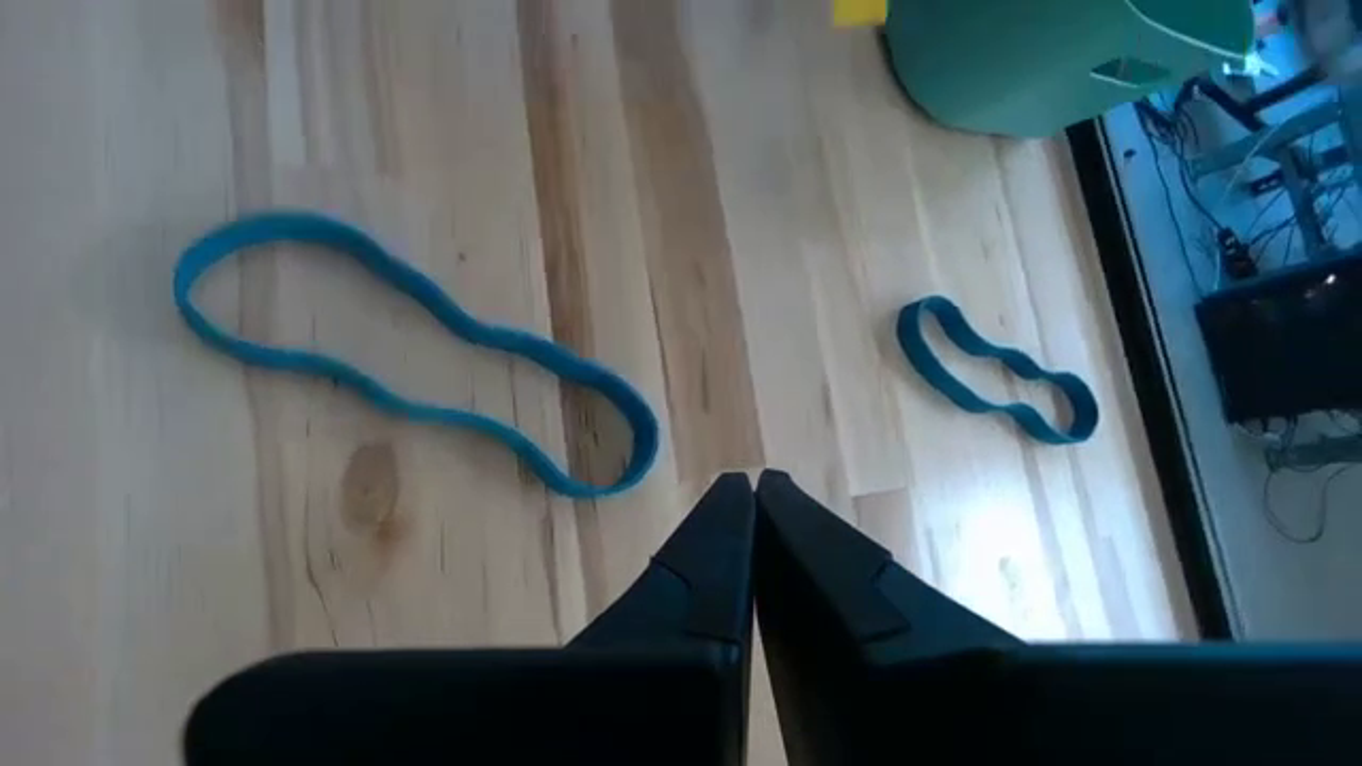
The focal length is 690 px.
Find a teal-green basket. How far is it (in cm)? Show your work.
Position in the image: (1014, 67)
Edge pixels: (894, 68), (1209, 68)
Apparent size = 1209 − 894 = 315 px
Actual size ≈ 16.4 cm
Depth = focal length × actual size / apparent size = 690 × 16.4 / 315 = 35.9 cm
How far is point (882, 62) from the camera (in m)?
0.398
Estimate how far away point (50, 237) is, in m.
0.185
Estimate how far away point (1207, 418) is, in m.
2.387
